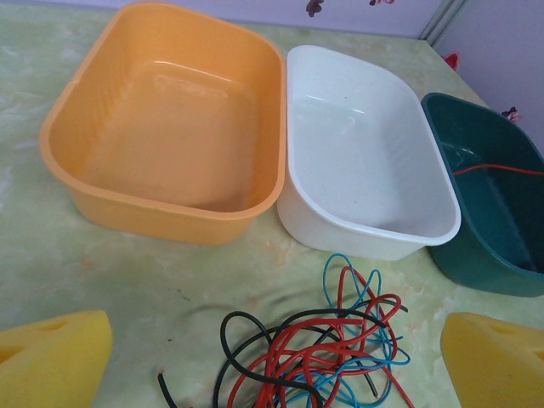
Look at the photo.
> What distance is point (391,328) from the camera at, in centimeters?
26.5 cm
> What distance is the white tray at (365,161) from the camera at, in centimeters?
39.1 cm
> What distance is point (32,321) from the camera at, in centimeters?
20.6 cm
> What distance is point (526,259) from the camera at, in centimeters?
37.9 cm
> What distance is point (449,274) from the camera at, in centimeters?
32.3 cm
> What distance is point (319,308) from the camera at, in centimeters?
27.1 cm
